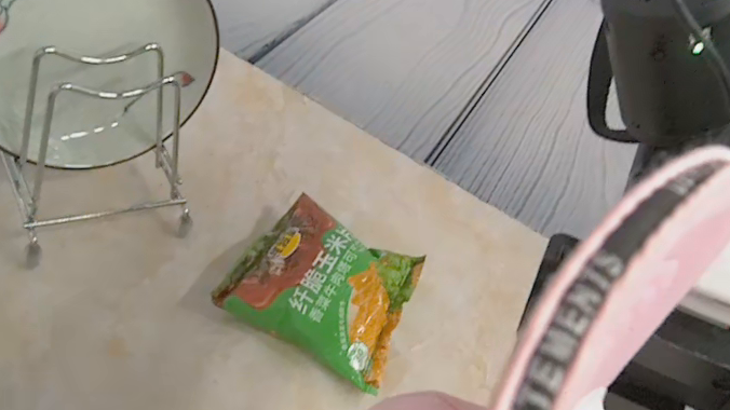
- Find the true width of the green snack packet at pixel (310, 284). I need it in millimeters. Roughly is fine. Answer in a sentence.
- I'd estimate 127 mm.
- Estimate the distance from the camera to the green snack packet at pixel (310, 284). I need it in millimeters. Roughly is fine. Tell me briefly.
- About 549 mm.
